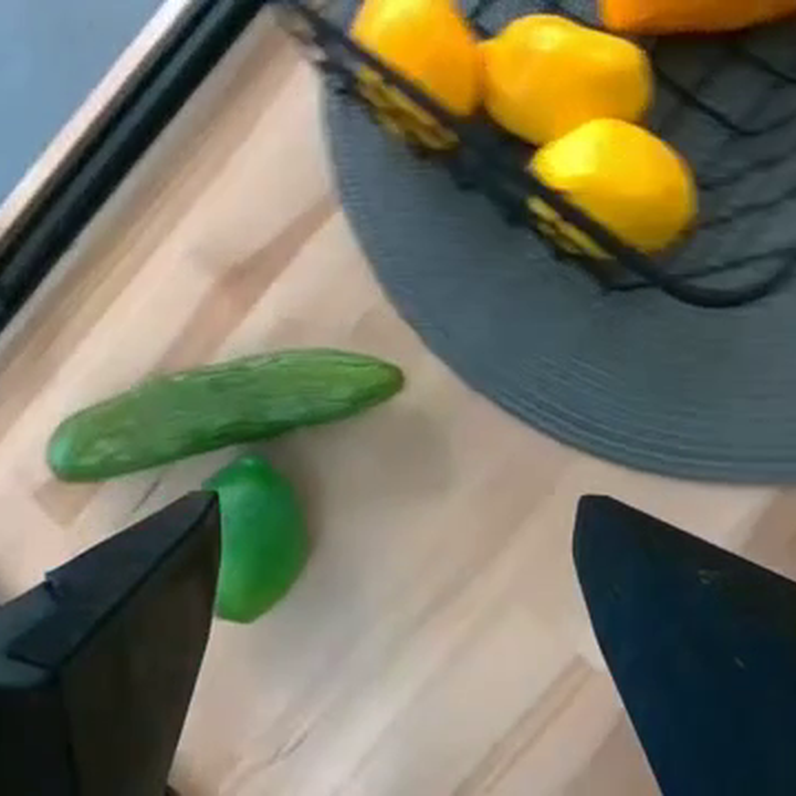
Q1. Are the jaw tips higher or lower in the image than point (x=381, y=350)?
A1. The jaw tips are lower in the image.

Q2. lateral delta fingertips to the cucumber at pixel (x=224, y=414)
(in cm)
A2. Looks like 6.3 cm to the left.

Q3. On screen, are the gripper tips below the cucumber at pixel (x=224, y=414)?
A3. Yep.

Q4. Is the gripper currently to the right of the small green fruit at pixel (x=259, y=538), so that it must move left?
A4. yep

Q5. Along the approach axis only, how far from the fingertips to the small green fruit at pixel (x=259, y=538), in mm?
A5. I'd say 158 mm.

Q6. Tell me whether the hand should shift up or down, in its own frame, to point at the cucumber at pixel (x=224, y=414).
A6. In gripper coordinates, pointing straight at the cucumber at pixel (x=224, y=414) requires the gripper to move down.

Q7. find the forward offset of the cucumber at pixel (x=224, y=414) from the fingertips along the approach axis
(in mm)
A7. 185 mm or so.

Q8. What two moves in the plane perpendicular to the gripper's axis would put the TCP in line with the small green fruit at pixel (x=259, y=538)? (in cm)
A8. Move the gripper 4.6 cm to the left and 9.5 cm down.

